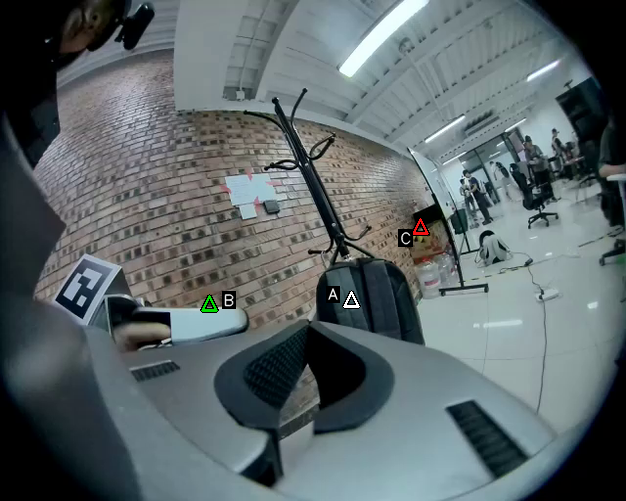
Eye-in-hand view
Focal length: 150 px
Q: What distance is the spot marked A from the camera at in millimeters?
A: Estimated at 345 millimetres.
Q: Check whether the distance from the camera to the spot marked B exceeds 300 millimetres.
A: Yes
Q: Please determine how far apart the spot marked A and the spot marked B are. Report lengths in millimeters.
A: ~656 millimetres
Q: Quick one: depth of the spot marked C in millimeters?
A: 1891 millimetres, roughly.
